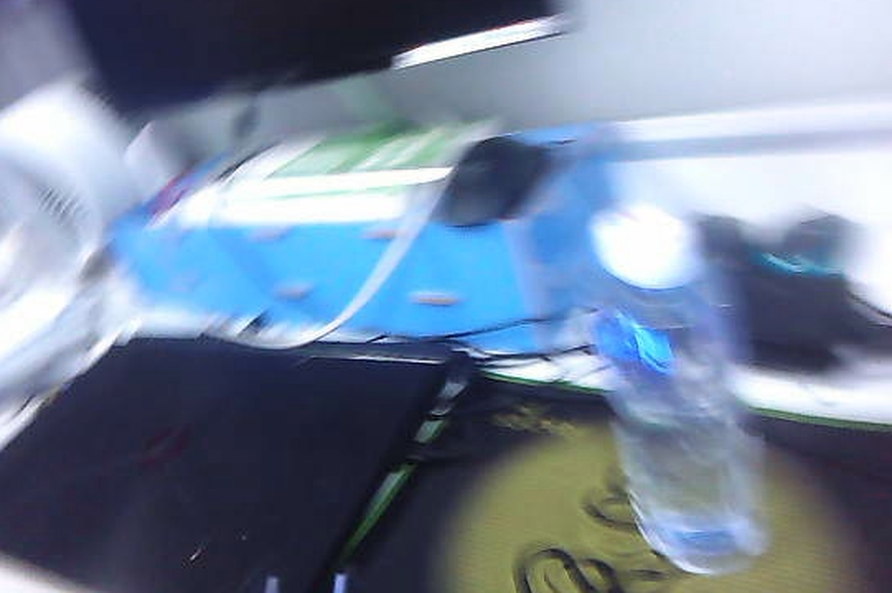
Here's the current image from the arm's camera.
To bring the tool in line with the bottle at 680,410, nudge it right.
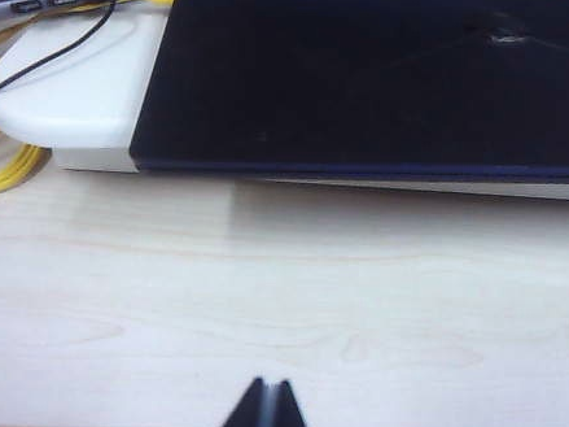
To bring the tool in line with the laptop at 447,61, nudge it right.
